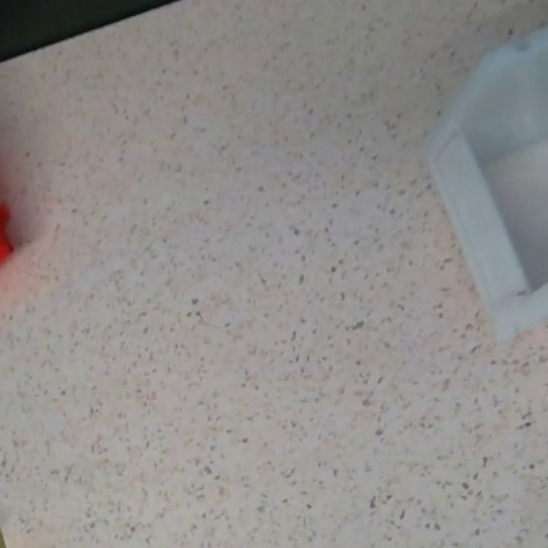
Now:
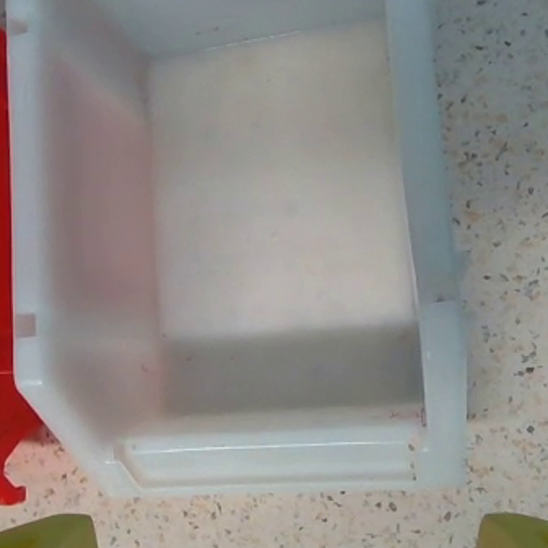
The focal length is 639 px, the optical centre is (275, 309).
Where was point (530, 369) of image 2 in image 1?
[528, 424]
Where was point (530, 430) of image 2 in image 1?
[532, 466]
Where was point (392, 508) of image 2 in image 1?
[437, 527]
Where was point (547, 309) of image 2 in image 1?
[536, 382]
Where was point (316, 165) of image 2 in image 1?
[374, 293]
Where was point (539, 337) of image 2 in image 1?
[532, 401]
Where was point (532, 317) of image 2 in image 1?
[527, 388]
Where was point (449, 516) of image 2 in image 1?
[478, 532]
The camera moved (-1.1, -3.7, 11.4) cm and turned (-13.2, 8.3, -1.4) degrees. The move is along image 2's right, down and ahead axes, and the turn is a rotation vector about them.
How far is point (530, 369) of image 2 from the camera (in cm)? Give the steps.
Same point in image 1: (528, 424)
Lens distortion: small
Without the rotation = (528, 424) rotated by (13.2, -8.3, 1.4) degrees = (422, 278)
Shift in x = 422 - 530 = -108 px
Pixels from centre = 422 - 275 = 147 px
Depth = (focal length * move right - pixels from centre * move ahead) / shift = (639 * (-1.1) - 147 * 11.4) / (-108) = (-702.9 - 1675.8) / (-108) = -2378.7 / (-108) = 22.0 cm
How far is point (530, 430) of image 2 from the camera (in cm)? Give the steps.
Same point in image 1: (532, 466)
Lens distortion: small
Without the rotation = (532, 466) rotated by (13.2, -8.3, 1.4) degrees = (422, 317)
Shift in y = 317 - 430 = -113 px
Pixels from centre = 317 - 309 = 8 px
Depth = (focal length * move down - pixels from centre * move ahead) / shift = (639 * (-3.7) - 8 * 11.4) / (-113) = (-2364.3 - 91.2) / (-113) = -2455.5 / (-113) = 21.7 cm
